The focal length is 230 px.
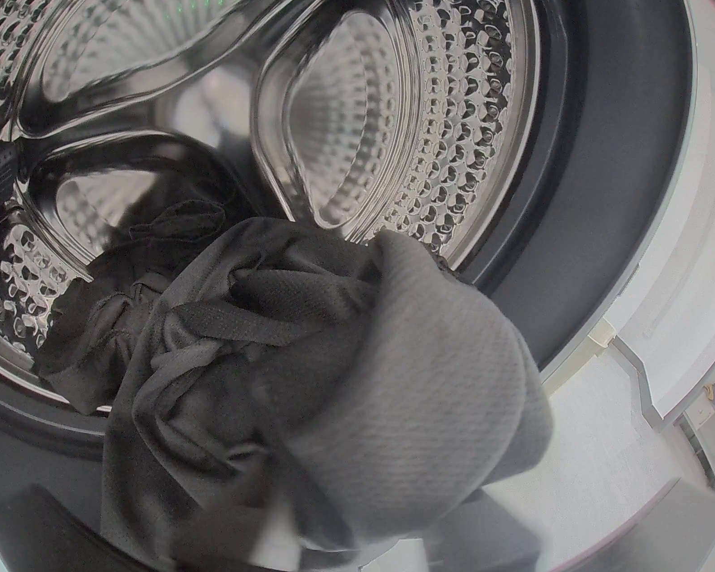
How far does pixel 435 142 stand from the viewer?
0.842 feet

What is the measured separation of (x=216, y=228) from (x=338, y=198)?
0.548 ft

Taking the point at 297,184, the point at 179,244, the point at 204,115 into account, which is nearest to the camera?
the point at 204,115

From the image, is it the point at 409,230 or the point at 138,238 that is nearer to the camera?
the point at 138,238

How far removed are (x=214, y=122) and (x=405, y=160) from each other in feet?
0.779

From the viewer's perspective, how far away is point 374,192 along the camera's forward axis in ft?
1.090

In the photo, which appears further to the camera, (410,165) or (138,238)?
(410,165)

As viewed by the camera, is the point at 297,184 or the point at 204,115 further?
the point at 297,184

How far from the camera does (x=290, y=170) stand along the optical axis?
245 millimetres

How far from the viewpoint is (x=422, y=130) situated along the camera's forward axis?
0.883ft

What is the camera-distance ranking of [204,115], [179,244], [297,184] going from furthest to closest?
[297,184]
[179,244]
[204,115]

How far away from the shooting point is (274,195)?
10.00 inches

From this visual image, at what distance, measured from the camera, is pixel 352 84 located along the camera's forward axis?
0.233m

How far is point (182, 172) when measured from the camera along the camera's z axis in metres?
0.195

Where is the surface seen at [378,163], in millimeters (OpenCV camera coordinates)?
(30, -176, 316)

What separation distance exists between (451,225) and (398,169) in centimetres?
12.1

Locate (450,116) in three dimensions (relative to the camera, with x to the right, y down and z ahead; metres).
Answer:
(0.107, -0.196, 0.226)

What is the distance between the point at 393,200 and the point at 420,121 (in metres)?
0.114

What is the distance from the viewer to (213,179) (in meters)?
0.214

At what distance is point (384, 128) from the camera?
0.290 metres

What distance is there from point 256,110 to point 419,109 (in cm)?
19.8

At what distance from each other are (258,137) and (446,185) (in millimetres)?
210

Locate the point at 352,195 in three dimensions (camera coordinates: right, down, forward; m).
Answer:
(-0.007, -0.131, 0.327)
